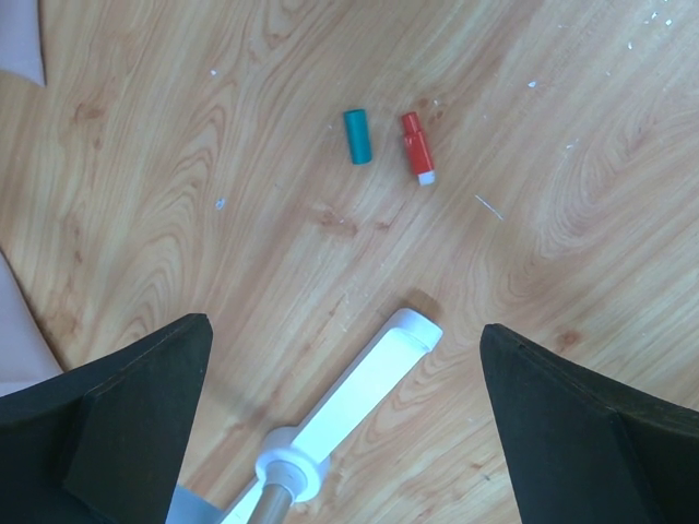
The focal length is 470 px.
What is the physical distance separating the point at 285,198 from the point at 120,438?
9.04 inches

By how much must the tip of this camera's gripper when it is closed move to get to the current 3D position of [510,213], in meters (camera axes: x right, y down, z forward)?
(0.098, -0.049, 0.133)

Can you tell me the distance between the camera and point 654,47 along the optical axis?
235 millimetres

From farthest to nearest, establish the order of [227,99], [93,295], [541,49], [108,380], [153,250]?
1. [93,295]
2. [153,250]
3. [227,99]
4. [541,49]
5. [108,380]

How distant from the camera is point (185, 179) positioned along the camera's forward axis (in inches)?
12.49

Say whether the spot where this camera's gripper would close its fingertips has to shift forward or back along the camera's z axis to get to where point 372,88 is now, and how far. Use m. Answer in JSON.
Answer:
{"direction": "forward", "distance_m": 0.121}

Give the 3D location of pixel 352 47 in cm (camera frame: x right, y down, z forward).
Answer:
(0.1, -12.0, 26.3)

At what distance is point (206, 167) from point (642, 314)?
0.292 meters

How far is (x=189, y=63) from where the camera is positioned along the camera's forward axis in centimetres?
28.5

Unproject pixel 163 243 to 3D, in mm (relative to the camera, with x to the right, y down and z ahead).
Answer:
(-136, -13, 342)

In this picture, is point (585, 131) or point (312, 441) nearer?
point (585, 131)

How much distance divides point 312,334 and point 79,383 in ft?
0.862

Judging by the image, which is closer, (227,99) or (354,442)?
(227,99)

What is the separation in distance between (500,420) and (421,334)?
0.173 metres

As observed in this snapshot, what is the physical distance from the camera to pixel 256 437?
15.88 inches

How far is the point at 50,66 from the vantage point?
0.303m

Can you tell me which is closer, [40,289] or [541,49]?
[541,49]

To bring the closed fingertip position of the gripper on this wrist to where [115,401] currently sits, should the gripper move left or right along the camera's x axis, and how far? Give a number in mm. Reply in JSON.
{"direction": "left", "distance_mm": 43}

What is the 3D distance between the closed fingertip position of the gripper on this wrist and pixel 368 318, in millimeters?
185

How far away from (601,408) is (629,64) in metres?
0.228

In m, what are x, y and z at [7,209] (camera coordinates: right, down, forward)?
(-0.265, -0.041, 0.358)

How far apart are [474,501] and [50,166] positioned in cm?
41.6

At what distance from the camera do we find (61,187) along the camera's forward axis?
1.114 ft

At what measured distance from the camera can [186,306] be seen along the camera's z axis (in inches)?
14.22

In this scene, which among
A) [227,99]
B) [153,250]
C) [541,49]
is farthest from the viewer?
[153,250]

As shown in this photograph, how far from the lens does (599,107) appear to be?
0.251 m

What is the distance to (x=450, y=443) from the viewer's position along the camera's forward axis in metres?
0.362
